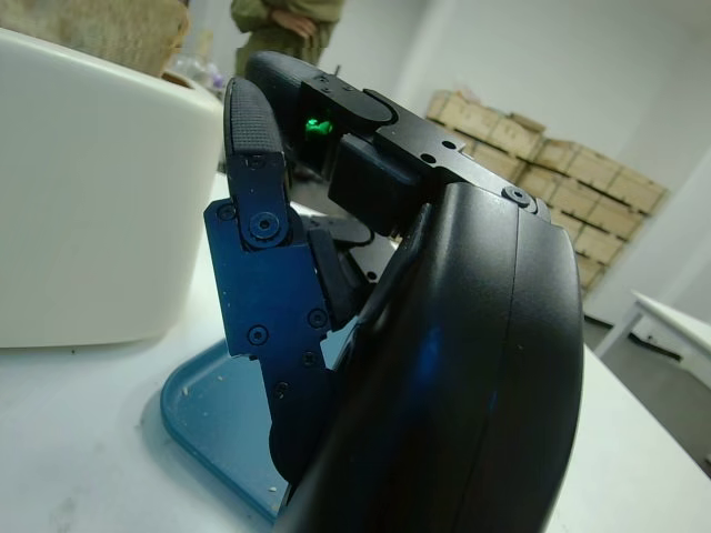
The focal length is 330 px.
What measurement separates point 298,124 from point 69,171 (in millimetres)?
133

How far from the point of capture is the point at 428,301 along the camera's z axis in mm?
61

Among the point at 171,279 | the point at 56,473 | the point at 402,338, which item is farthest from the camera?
the point at 171,279

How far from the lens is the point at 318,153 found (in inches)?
4.11

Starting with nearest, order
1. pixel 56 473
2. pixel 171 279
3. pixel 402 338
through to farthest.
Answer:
pixel 402 338, pixel 56 473, pixel 171 279

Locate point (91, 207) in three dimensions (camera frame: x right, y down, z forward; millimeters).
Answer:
(-132, -29, 173)

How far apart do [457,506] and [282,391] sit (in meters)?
0.040

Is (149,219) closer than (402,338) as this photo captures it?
No

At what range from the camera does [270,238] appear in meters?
0.076

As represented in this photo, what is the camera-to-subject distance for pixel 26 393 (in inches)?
7.05

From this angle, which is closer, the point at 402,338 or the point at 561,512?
the point at 402,338

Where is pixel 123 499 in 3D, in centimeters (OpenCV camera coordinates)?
(-10.6, 11.3, 15.7)

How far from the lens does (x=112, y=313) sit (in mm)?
210

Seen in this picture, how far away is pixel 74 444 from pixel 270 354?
0.560ft

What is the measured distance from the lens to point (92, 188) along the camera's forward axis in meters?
0.169

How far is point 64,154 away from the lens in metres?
0.156

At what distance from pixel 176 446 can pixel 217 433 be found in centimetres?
2.2

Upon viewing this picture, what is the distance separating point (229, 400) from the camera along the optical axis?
22.0 centimetres

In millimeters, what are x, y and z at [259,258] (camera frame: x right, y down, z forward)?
(-20, -1, 76)

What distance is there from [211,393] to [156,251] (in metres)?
0.098

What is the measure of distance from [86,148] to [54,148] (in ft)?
0.040

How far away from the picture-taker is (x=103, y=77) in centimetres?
14.7

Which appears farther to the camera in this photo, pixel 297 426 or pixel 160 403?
pixel 160 403
